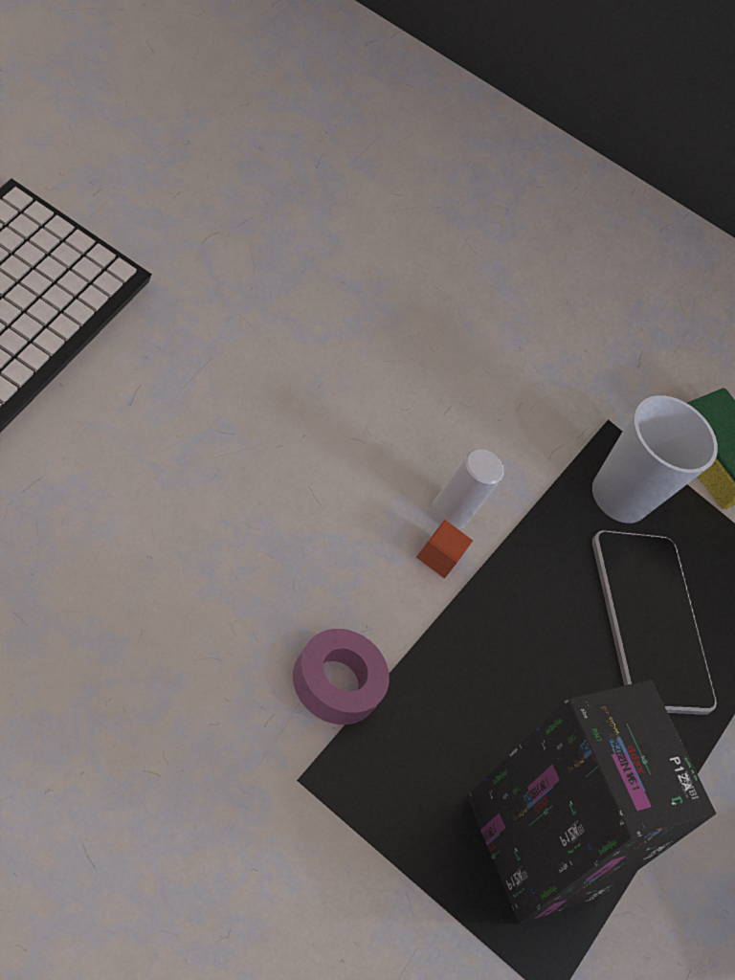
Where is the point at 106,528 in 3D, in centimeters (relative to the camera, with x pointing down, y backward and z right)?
(2.6, -105.5, -17.7)

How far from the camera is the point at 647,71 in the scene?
1.399 metres

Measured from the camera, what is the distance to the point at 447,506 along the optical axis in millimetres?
1144

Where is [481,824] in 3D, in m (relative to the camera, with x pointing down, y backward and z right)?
(0.221, -1.025, 0.075)

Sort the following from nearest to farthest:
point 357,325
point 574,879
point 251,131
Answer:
1. point 574,879
2. point 357,325
3. point 251,131

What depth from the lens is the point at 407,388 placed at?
122.4 centimetres

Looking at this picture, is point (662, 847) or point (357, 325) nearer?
point (662, 847)

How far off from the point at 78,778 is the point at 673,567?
0.501 m

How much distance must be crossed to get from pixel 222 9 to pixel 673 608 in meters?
0.671

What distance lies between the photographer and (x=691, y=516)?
1.256m

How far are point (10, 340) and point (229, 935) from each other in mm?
439

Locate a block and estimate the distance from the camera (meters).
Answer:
(444,548), 1.116 meters

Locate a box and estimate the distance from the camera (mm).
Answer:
[589,800], 916 mm

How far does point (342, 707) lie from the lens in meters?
1.020

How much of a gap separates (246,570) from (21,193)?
0.343 m

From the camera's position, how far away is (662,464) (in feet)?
3.771

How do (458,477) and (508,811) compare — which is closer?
(508,811)

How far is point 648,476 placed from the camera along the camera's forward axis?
3.827 feet

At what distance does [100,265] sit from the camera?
1.160m
